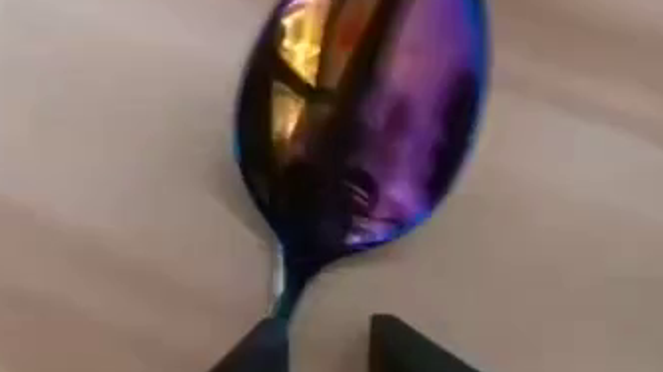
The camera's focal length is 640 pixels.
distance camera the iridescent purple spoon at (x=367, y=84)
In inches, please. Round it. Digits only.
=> 4
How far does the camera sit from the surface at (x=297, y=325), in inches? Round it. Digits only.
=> 5
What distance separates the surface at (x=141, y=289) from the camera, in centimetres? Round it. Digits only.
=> 12
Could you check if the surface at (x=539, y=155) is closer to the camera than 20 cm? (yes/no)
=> yes
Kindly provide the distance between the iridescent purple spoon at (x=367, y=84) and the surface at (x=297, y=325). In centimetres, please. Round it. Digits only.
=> 5
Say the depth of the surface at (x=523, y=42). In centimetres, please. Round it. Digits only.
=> 11
